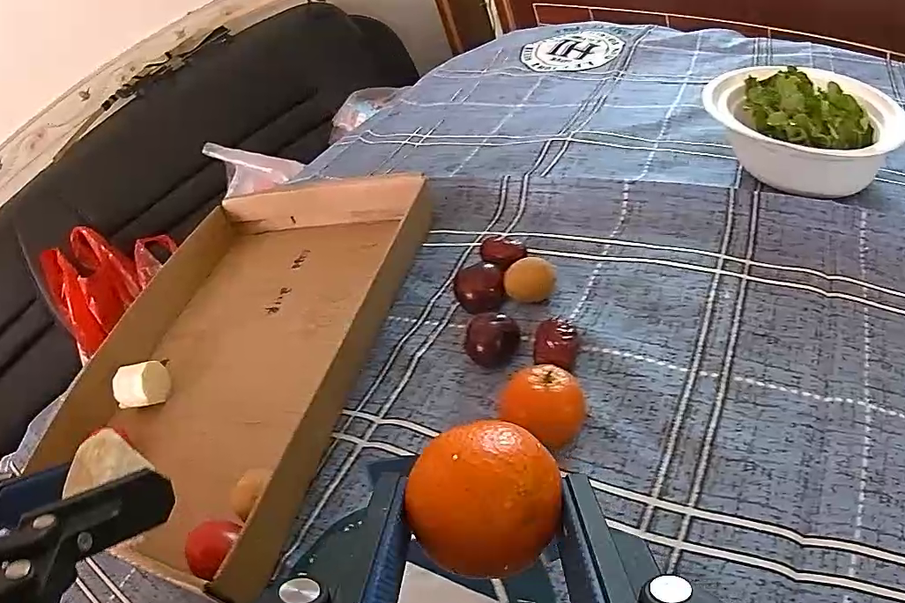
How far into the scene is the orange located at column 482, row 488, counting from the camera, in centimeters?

10.3 cm

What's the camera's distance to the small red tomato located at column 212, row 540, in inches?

8.0 in

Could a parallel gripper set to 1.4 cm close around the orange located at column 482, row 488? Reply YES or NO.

NO

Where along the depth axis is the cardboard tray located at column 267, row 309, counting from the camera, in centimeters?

35.4 cm

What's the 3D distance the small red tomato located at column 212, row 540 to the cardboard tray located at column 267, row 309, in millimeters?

188 mm

